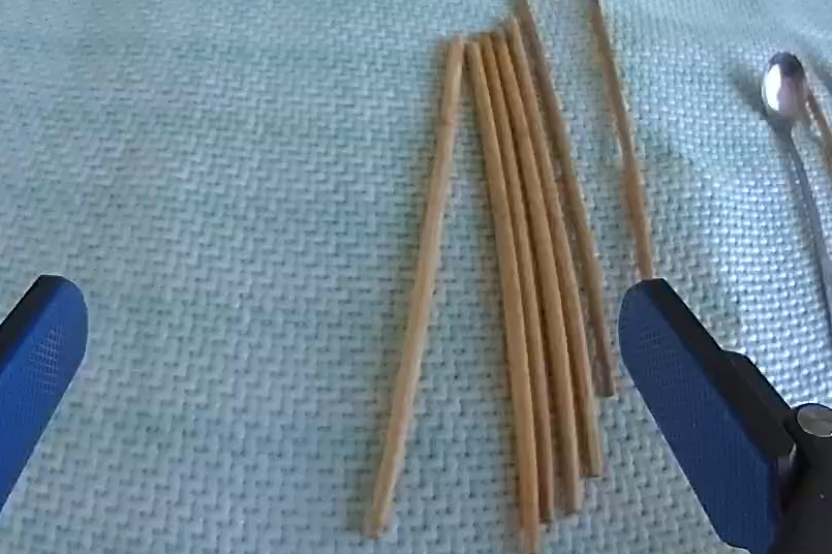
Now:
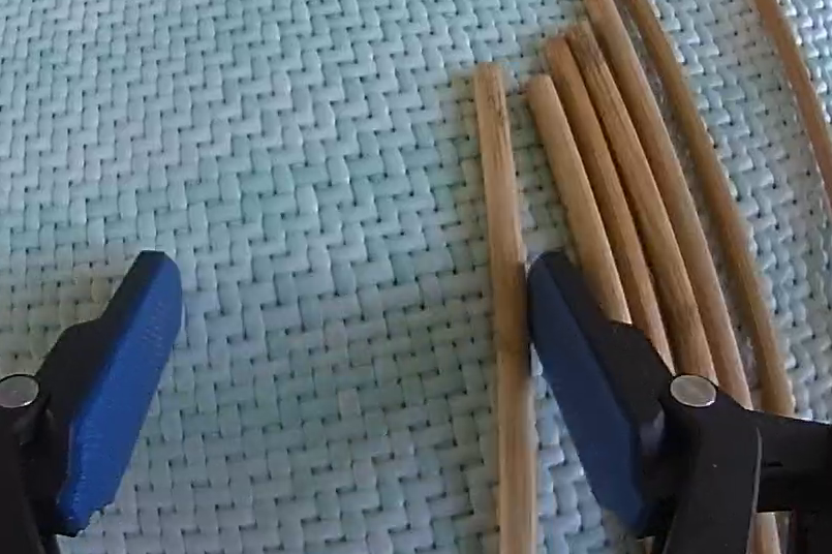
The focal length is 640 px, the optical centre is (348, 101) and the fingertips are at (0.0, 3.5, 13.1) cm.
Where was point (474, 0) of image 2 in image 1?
[451, 16]
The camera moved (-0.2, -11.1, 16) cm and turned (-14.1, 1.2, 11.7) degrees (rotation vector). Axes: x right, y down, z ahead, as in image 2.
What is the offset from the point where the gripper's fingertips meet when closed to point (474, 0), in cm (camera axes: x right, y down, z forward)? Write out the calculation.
Match in image 1: (451, 16)
Lens distortion: small
Corrected for the turn = (451, 16) rotated by (14.1, -1.2, -11.7) degrees = (407, -171)
Disparity in y = -171 - 0 = -171 px
Pixels from centre = -171 - 101 = -272 px
Depth = (focal length * move down - pixels from centre * move ahead) / disparity = (640 * (-11.1) - (-272) * 16) / (-171) = (-7104 - (-4352)) / (-171) = -2752 / (-171) = 16.1 cm
Right of the camera = (x - centre x) * depth / focal length = (474 - 348) * 16.1 / 640 = 3.2 cm
Down from the camera = (y - centre y) * depth / focal length = (0 - 101) * 16.1 / 640 = -2.5 cm
Offset = (right, down, depth) - fingertips = (3.2, -2.5, 16.1) - (0.0, 3.5, 13.1) = (3.2, -6.0, 3.0) cm
Would the fingertips close on that exact spot? no
